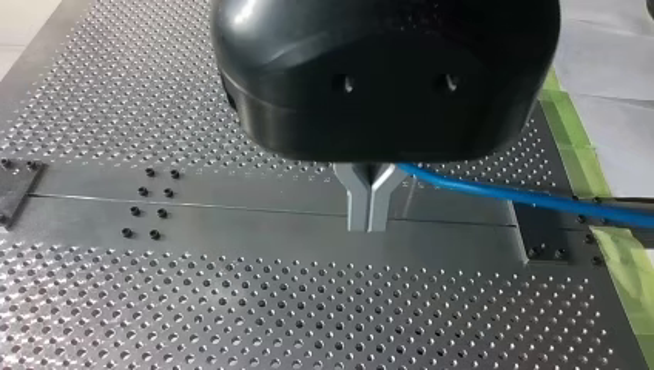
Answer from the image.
Out of pixel (344, 282) and pixel (28, 50), closest to the camera is pixel (344, 282).
Between pixel (460, 216) and pixel (196, 256), the distance is 31 cm.
The distance from the camera to pixel (67, 127) is 62 cm.
From the look of it, pixel (460, 216) is 56 cm from the camera.
